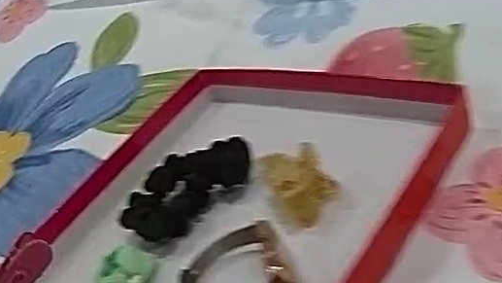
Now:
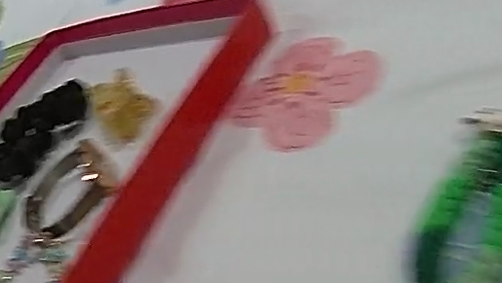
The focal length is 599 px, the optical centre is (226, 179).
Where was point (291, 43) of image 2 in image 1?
[488, 146]
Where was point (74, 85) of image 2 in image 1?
[239, 143]
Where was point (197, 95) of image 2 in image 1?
[405, 200]
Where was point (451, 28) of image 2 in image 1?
out of view
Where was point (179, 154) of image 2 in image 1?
[379, 263]
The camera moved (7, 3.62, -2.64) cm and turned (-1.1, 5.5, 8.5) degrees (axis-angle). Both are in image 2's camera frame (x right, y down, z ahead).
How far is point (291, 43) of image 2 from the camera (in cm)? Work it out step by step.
Match in image 1: (488, 146)
Lens distortion: too large to triangulate
Depth ~ 33.2 cm
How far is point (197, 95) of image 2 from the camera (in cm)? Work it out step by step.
Match in image 1: (405, 200)
Lens distortion: too large to triangulate
Depth ~ 29.8 cm
